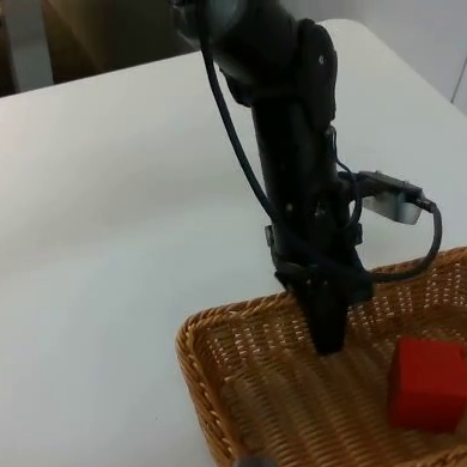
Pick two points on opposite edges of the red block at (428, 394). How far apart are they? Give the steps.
True size ~ 7.1 cm
Edges: (424, 430), (435, 341)
Size in the image = sqrt((435 - 424)**2 + (430 - 341)**2) = 90 px
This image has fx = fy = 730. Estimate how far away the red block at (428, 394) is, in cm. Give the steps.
Depth = focal length * true size / size in the image = 730 * 7.1 / 90 = 57.6 cm
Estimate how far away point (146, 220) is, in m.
0.720
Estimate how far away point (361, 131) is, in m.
0.837
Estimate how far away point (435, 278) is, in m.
0.632
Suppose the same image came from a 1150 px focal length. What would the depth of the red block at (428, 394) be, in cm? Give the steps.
Depth = focal length * true size / size in the image = 1150 * 7.1 / 90 = 90.7 cm
